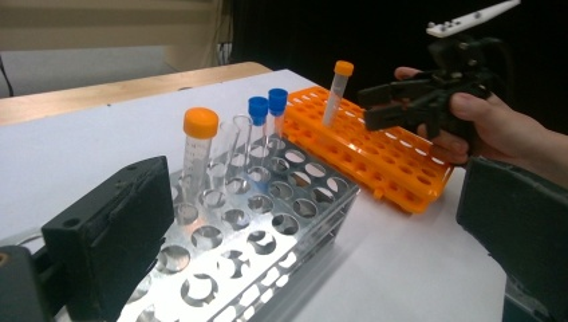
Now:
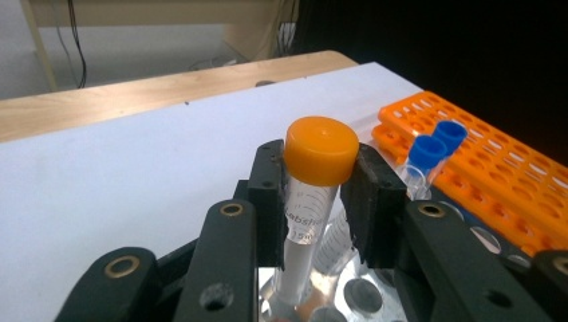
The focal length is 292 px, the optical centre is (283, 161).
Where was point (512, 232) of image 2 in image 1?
[368, 180]
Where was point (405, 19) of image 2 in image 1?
[326, 35]
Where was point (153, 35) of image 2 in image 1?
[89, 59]
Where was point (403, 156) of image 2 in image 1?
[293, 134]
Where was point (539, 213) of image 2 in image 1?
[380, 162]
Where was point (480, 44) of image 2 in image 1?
[386, 54]
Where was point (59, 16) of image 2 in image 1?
out of view
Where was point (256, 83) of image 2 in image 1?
[177, 89]
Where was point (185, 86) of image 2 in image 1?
[110, 94]
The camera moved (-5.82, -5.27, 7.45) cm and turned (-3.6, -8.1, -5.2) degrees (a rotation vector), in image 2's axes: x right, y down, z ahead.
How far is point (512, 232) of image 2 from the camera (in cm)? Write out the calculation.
In image 1: (368, 180)
Lens distortion: small
With the camera's turn undone = (368, 180) rotated by (3.6, 8.1, 5.2) degrees = (413, 172)
Parallax in x = 413 - 512 = -99 px
Pixels from centre = 413 - 283 = 130 px
Depth = (focal length * move right - pixels from centre * move ahead) / parallax = (292 * (-5.82) - 130 * 7.45) / (-99) = (-1699.44 - 968.5) / (-99) = -2667.94 / (-99) = 26.9 cm
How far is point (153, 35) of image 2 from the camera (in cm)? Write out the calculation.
In image 1: (89, 59)
Lens distortion: small
With the camera's turn undone = (89, 59) rotated by (3.6, 8.1, 5.2) degrees = (150, 32)
Parallax in x = 150 - 153 = -3 px, too small to triangulate
Depth ~ 202.2 cm
